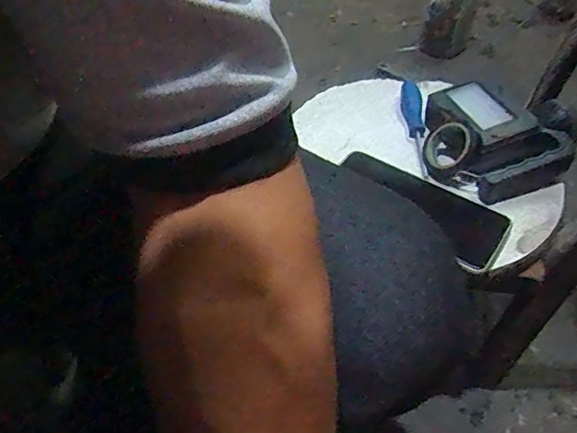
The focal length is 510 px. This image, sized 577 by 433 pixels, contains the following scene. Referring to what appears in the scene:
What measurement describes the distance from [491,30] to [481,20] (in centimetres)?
3.0

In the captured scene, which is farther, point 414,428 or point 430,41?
point 430,41

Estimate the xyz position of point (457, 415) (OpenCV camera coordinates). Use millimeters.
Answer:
(193, 226, 587)

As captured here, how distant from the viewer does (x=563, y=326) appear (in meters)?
0.643

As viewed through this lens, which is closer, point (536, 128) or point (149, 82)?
point (149, 82)

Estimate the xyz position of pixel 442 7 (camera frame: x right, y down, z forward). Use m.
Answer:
(0.298, -0.403, 0.995)

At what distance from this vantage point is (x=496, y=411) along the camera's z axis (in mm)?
587

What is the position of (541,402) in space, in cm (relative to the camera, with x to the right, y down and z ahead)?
(28.9, 21.2, 58.9)

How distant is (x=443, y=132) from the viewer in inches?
20.43

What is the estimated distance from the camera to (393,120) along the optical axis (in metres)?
0.578

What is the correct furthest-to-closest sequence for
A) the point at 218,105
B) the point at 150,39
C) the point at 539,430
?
the point at 539,430
the point at 218,105
the point at 150,39

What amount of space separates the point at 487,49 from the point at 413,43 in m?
0.155

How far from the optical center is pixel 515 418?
0.580m

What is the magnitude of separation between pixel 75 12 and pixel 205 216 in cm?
7.8

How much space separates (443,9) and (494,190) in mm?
647

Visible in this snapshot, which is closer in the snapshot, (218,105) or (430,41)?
(218,105)

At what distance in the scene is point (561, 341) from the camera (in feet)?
2.080

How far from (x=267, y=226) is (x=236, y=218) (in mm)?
12

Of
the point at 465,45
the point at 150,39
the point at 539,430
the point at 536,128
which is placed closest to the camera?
the point at 150,39

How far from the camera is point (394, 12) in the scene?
1.156m

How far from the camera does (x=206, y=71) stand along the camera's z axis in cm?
16.4

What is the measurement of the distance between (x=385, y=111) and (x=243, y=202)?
17.33 inches

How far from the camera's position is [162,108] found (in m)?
0.165
